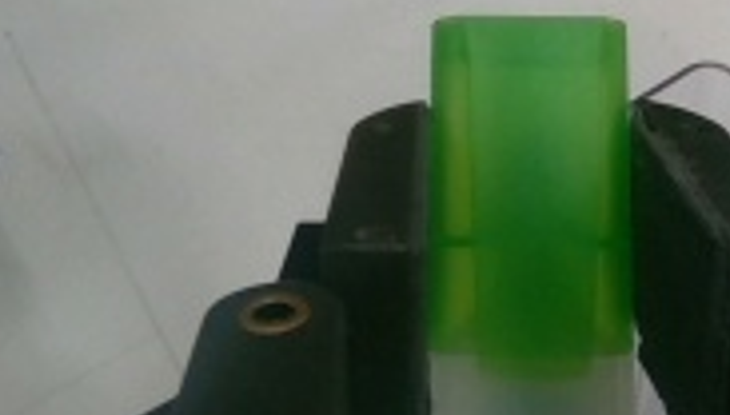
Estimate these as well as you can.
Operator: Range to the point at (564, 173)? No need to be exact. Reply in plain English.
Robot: The point at (564, 173) is at a depth of 8 centimetres.
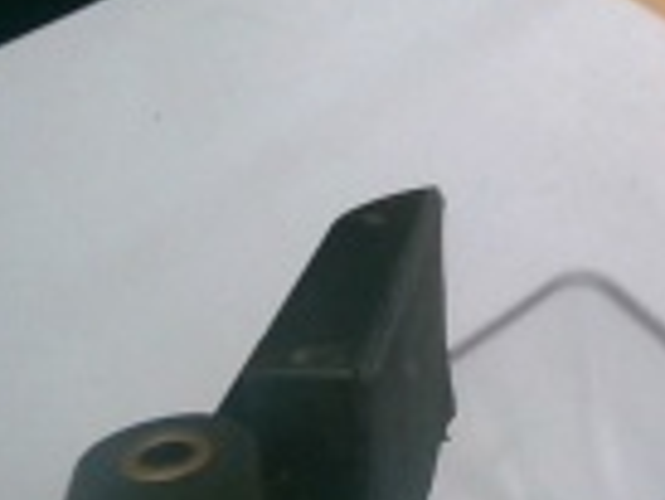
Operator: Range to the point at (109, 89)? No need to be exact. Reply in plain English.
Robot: The point at (109, 89) is at a depth of 43 centimetres.
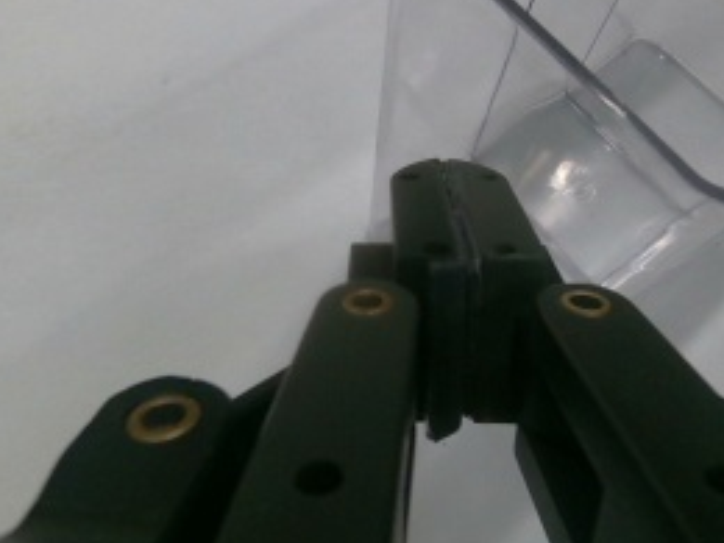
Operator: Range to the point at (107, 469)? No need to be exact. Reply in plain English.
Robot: The point at (107, 469) is at a depth of 6 centimetres.
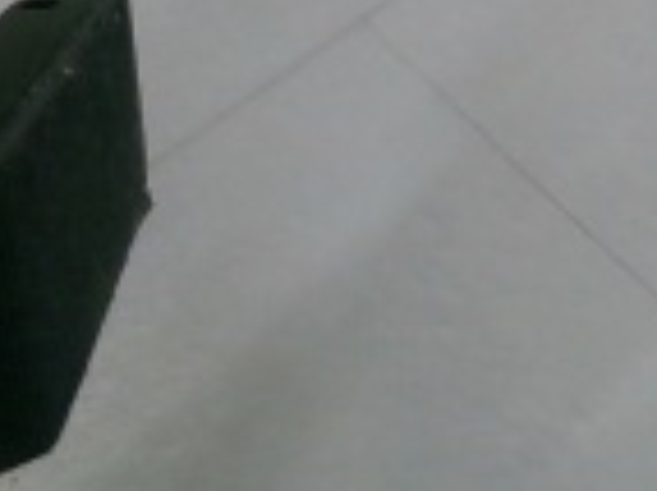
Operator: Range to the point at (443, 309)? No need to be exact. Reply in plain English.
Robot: The point at (443, 309) is at a depth of 15 centimetres.
